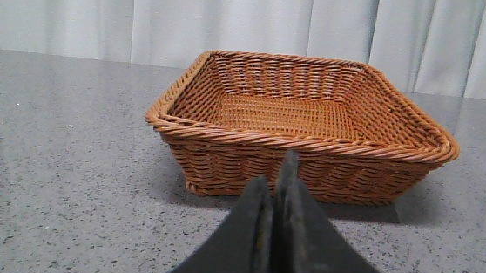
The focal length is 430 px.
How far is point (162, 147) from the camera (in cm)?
43.6
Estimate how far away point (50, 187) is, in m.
0.338
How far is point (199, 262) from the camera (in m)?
0.071
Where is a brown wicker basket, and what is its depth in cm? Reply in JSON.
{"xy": [300, 119], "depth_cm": 53.9}
